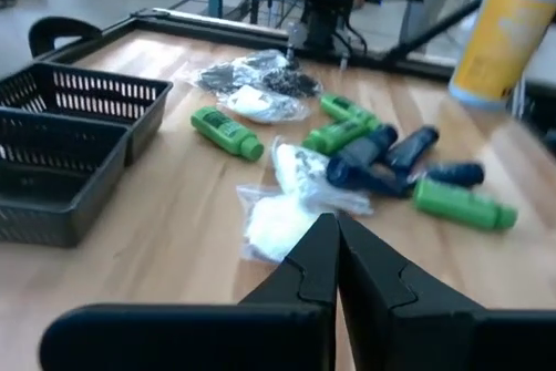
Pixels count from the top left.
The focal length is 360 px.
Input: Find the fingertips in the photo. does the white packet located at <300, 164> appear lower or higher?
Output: higher
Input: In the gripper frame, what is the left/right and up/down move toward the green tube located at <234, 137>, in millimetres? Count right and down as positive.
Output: -86, 43
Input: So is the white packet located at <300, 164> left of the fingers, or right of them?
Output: left
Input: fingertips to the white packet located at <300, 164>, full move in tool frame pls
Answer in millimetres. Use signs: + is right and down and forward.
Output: -12, 56, 239
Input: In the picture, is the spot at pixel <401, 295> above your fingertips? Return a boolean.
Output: false
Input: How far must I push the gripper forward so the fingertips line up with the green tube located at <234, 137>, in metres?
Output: 0.293
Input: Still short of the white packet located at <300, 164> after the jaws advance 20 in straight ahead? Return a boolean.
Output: false
